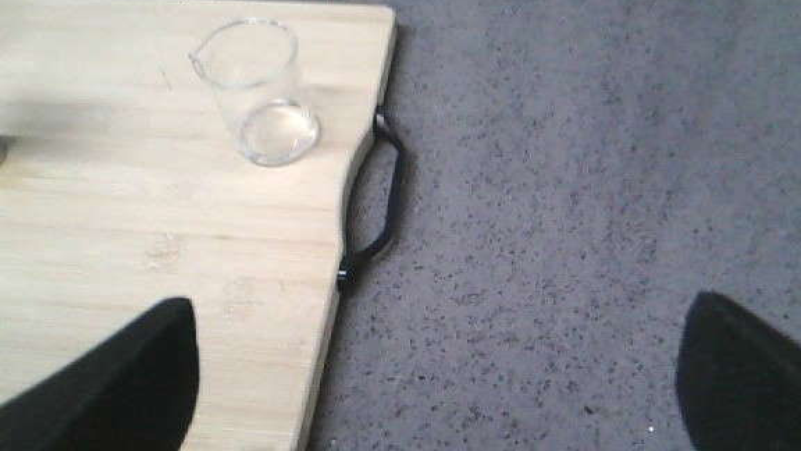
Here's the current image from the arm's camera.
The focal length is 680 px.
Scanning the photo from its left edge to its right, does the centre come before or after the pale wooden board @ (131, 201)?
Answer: after
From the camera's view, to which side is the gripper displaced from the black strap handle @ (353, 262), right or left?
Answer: right
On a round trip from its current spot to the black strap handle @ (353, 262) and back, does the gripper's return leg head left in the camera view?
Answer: no
